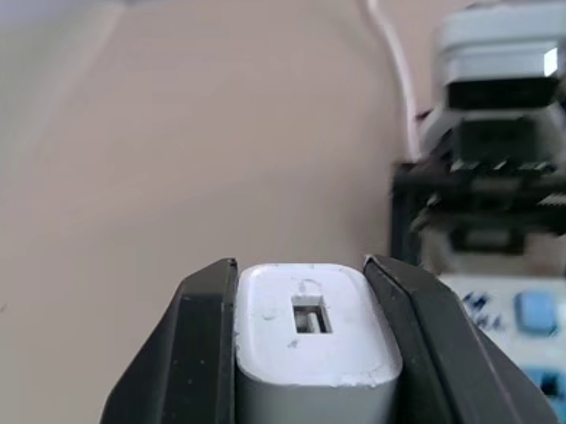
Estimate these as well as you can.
The white charger at (307, 423) has a depth from the camera of 7.1 centimeters.
The surface at (372, 132) has a depth from the camera of 39.2 centimeters.
The surface at (490, 324) has a depth from the camera of 20.9 centimeters.
